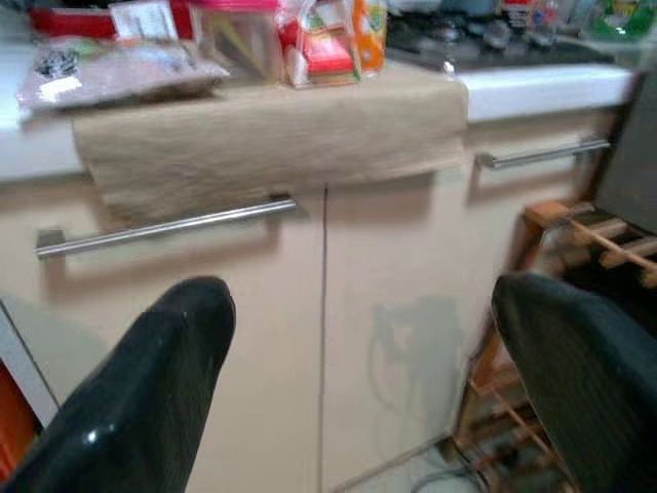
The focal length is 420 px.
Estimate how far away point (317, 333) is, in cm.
50.2
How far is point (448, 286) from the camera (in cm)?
55.8
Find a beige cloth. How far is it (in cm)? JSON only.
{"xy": [267, 128], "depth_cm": 30.0}
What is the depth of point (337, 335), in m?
0.520
